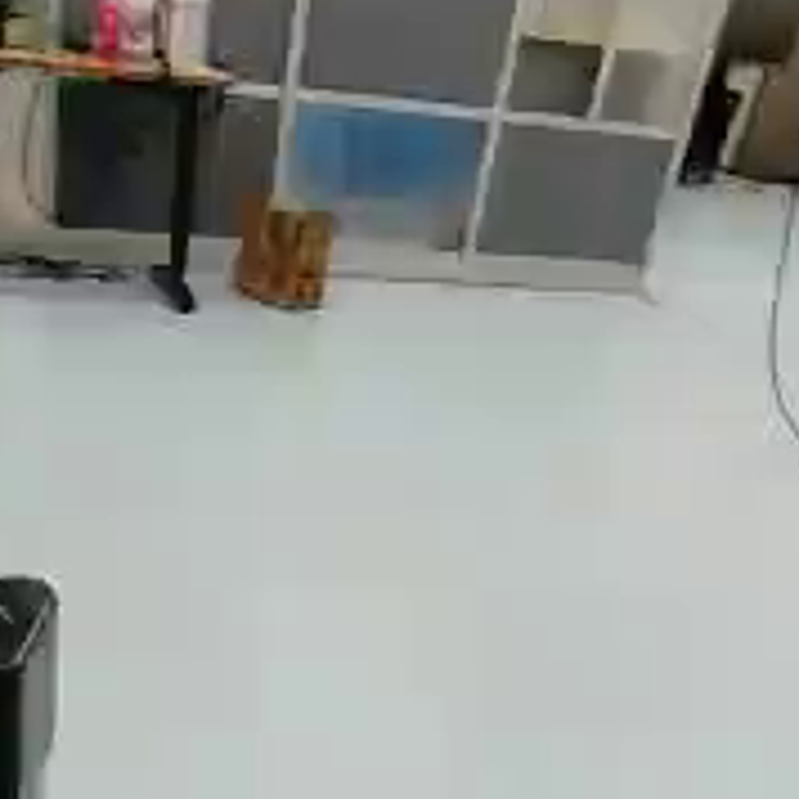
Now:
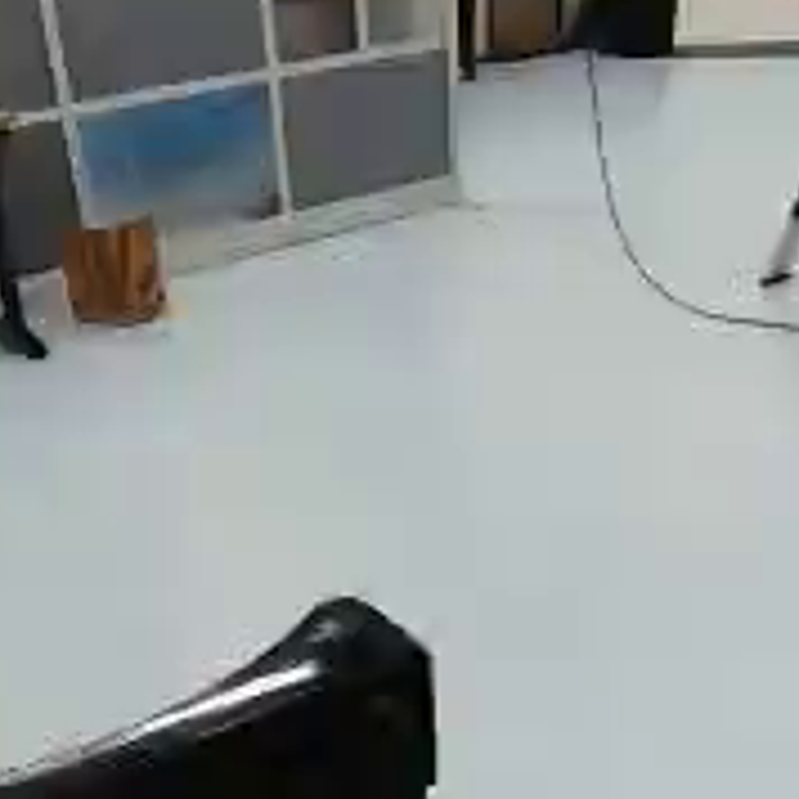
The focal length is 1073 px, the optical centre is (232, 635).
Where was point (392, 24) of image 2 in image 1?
[628, 103]
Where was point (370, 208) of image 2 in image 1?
[549, 272]
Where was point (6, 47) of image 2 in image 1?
[251, 16]
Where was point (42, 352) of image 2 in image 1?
[191, 308]
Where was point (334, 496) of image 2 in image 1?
[401, 515]
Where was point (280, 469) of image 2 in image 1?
[362, 476]
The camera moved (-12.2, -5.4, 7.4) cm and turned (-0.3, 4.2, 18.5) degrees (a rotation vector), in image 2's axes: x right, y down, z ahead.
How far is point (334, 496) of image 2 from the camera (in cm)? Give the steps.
Same point in image 1: (401, 515)
Lens distortion: small
Without the rotation = (401, 515) rotated by (0.3, -4.2, -18.5) degrees = (275, 476)
Disparity in x = 275 - 334 = -59 px
Pixels from centre = 275 - 232 = 43 px
Depth = (focal length × move right - pixels from centre × move ahead) / disparity = (1073 × (-12.2) - 43 × 7.4) / (-59) = (-13090.6 - 318.2) / (-59) = -13408.8 / (-59) = 227.3 cm
